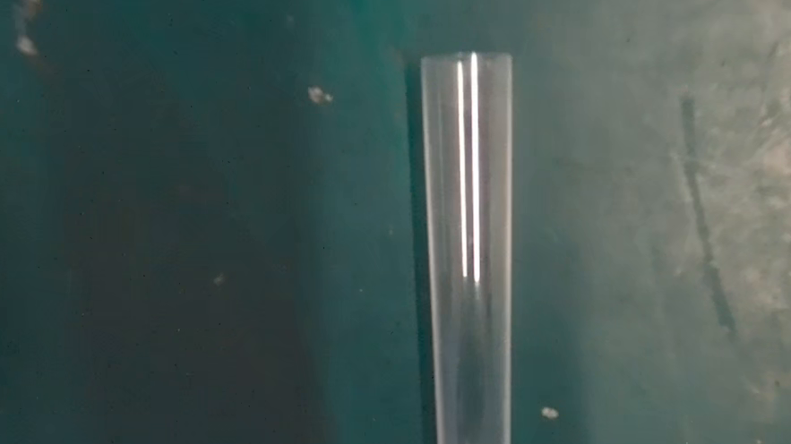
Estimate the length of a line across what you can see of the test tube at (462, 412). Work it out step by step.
Real span ≈ 1.5 cm
Opposite edges: (435, 412), (509, 412)
Span in pixels = 509 - 435 = 74 px
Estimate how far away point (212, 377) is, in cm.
12.9
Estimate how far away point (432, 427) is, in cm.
12.8
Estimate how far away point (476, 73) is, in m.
0.107
